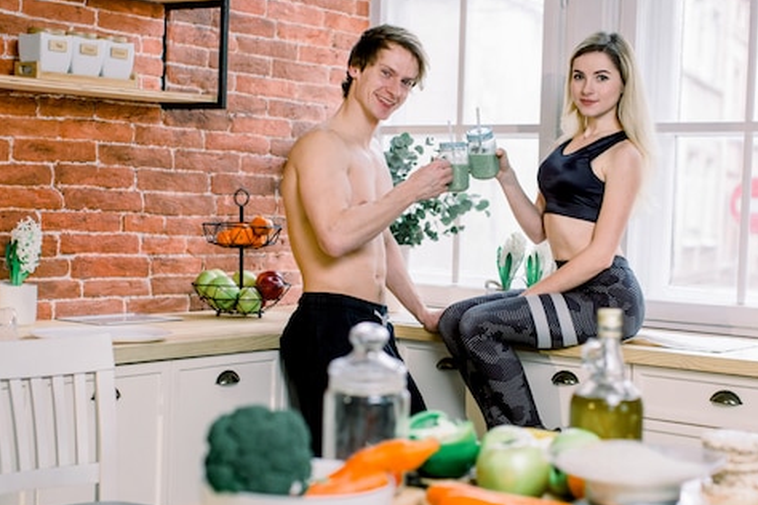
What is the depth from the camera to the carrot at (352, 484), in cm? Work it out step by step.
Opposite edges: (307, 488), (390, 480)
Actual size across the view ~ 10.5 cm
Size in pixels = sqrt((390 - 307)**2 + (488 - 480)**2) = 83 px
Focal length ~ 1270 px
Depth = focal length * actual size / size in pixels = 1270 * 10.5 / 83 = 160.7 cm
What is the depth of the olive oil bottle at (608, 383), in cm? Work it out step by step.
Opposite edges: (608, 308), (605, 440)
Actual size across the view ~ 19.1 cm
Size in pixels = sqrt((608 - 605)**2 + (440 - 308)**2) = 132 px
Depth = focal length * actual size / size in pixels = 1270 * 19.1 / 132 = 183.8 cm
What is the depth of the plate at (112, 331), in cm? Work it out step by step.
Opposite edges: (31, 334), (169, 334)
Actual size across the view ~ 38.5 cm
Size in pixels = 169 - 31 = 138 px
Depth = focal length * actual size / size in pixels = 1270 * 38.5 / 138 = 354.3 cm
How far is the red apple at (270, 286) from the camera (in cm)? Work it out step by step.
Opposite edges: (255, 285), (289, 285)
Actual size across the view ~ 11.5 cm
Size in pixels = 289 - 255 = 34 px
Depth = focal length * actual size / size in pixels = 1270 * 11.5 / 34 = 429.6 cm
